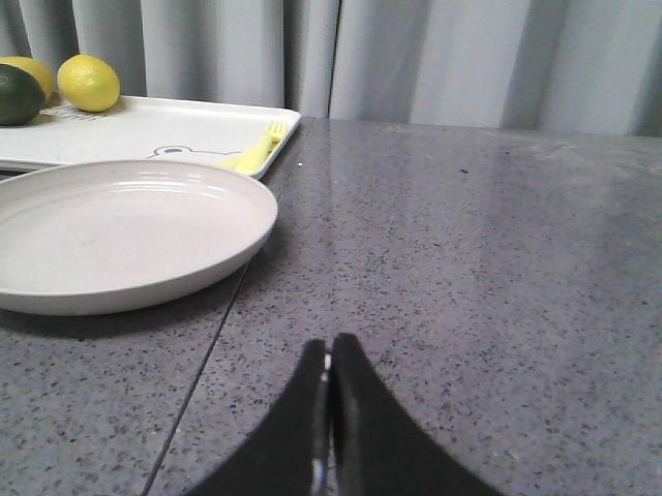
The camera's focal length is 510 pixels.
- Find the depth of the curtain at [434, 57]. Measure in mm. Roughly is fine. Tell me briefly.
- From the viewpoint of this photo, the curtain at [434, 57] is 669 millimeters away.
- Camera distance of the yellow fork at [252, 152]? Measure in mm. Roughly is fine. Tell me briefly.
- Measured from the camera, the yellow fork at [252, 152] is 493 millimeters away.
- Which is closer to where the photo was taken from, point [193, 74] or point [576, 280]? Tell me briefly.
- Comparing point [193, 74] and point [576, 280], the smaller distance from the camera belongs to point [576, 280].
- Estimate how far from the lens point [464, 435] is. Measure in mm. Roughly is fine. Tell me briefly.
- The depth of point [464, 435] is 203 millimeters.
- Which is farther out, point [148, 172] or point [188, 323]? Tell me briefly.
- Between point [148, 172] and point [188, 323], the more distant from the lens is point [148, 172].
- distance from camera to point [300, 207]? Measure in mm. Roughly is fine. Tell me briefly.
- Point [300, 207] appears at a camera distance of 409 millimeters.
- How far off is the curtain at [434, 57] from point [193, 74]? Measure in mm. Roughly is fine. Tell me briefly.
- The distance of point [193, 74] from the curtain at [434, 57] is about 330 millimeters.
